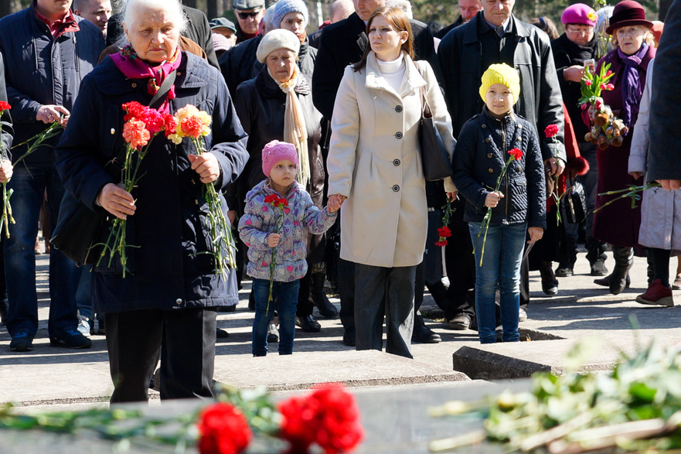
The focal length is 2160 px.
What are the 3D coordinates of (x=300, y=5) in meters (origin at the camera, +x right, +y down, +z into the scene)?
(-0.31, -1.68, 16.37)

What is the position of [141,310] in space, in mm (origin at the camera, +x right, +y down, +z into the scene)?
(-774, 325, 8410)

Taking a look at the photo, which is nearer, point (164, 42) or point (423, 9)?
point (164, 42)

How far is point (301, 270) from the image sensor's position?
12.5m

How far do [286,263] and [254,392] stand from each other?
8.23 metres

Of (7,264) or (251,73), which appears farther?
(251,73)

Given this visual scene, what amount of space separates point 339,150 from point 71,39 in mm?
2459

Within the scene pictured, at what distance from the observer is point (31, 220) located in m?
13.3

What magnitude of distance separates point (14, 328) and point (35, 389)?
9.95ft

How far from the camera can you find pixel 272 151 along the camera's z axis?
12525mm

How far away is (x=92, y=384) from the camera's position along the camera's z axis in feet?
34.4

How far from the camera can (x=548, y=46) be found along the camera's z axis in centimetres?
1396

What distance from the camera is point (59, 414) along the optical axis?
4.26 meters

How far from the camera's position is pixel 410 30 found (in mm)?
12130

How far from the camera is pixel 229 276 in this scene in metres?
8.59

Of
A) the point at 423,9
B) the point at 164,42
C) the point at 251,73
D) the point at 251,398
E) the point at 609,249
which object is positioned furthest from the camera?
the point at 423,9

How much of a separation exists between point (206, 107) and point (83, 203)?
2.30ft

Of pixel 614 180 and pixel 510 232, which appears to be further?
pixel 614 180

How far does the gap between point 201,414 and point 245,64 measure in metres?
12.6

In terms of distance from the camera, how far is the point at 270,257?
1246cm

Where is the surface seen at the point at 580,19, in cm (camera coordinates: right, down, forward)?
(208, -179, 1863)

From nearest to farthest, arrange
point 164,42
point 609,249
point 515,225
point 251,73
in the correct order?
1. point 164,42
2. point 515,225
3. point 251,73
4. point 609,249

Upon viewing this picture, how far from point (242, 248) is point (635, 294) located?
3.11 meters
